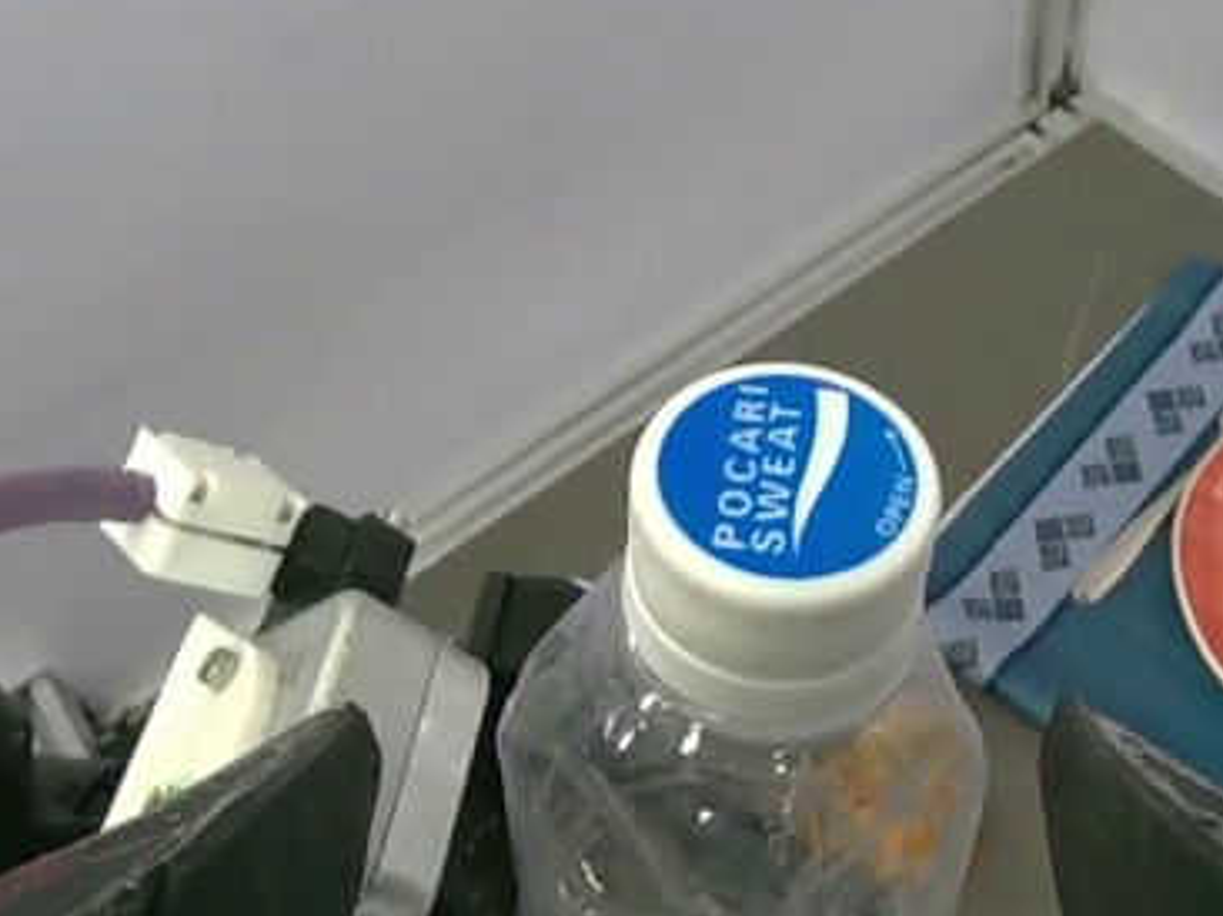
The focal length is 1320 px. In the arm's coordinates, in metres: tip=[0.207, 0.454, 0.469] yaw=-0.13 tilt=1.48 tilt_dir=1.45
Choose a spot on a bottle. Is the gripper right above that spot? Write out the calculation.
Bottle: pixel (736, 743)
Going straight down, the gripper lands at: (708, 733)
Offset right in the picture ≈ 0.005 m
Offset up in the picture ≈ -0.006 m
Picture right, in the arm's axes = (cos(yaw), sin(yaw)) = (cos(-0.13), sin(-0.13)) = (0.992, -0.130)
Picture up, in the arm's axes = (-sin(yaw), cos(yaw)) = (0.130, 0.992)
Move = offset right * picture right + offset up * picture up = 0.005 * (0.992, -0.130) + (-0.006) * (0.130, 0.992) = (0.004, -0.007) m
Target = tip + move = (0.207, 0.454) + (0.004, -0.007) = (0.211, 0.447) m
Length of the move = sqrt(0.004^2 + (-0.007)^2) = 0.008 m
Lined up (within 0.02 m)? 0.008 < 0.02, so yes
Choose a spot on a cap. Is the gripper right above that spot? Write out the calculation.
Cap: pixel (783, 479)
Going straight down, the gripper lands at: (708, 733)
Offset right in the picture ≈ 0.011 m
Offset up in the picture ≈ 0.006 m
Picture right, in the arm's axes = (cos(yaw), sin(yaw)) = (cos(-0.13), sin(-0.13)) = (0.992, -0.130)
Picture up, in the arm's axes = (-sin(yaw), cos(yaw)) = (0.130, 0.992)
Move = offset right * picture right + offset up * picture up = 0.011 * (0.992, -0.130) + 0.006 * (0.130, 0.992) = (0.012, 0.005) m
Target = tip + move = (0.207, 0.454) + (0.012, 0.005) = (0.219, 0.459) m
Length of the move = sqrt(0.012^2 + 0.005^2) = 0.013 m
Lined up (within 0.02 m)? 0.013 < 0.02, so yes
